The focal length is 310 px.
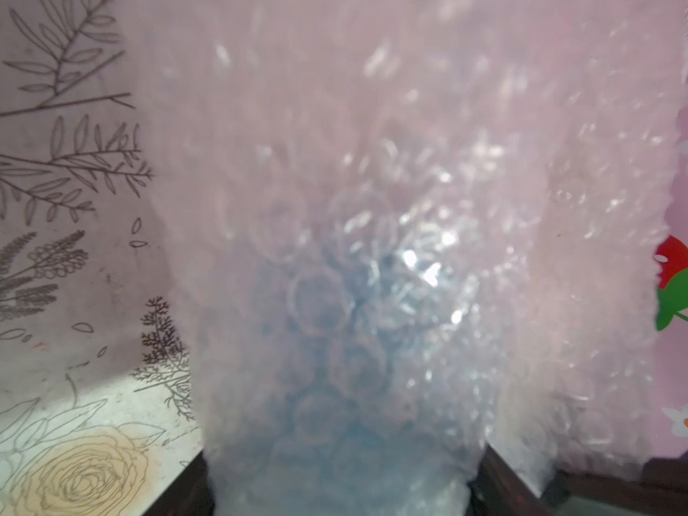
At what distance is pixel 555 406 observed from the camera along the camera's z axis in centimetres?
10.0

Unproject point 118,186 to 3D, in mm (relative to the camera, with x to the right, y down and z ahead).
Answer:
(-68, -20, 97)

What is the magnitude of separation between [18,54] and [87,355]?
3.18 inches

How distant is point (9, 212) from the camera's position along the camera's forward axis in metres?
0.086

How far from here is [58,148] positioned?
0.289 feet

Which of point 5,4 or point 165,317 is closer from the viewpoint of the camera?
point 5,4

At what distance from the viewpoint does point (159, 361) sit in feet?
0.378

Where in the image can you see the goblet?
(324, 357)

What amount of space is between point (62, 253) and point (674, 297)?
654 millimetres

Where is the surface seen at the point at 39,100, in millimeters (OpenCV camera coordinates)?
(-80, -39, 84)

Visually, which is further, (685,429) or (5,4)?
(685,429)

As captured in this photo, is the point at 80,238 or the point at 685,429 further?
the point at 685,429

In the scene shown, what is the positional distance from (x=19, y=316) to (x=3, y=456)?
0.043 m

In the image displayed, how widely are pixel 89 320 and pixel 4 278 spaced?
0.073ft

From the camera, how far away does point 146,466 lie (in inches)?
4.81

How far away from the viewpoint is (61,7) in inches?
3.23

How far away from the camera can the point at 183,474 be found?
0.234ft

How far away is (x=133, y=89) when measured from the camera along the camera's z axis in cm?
9.3
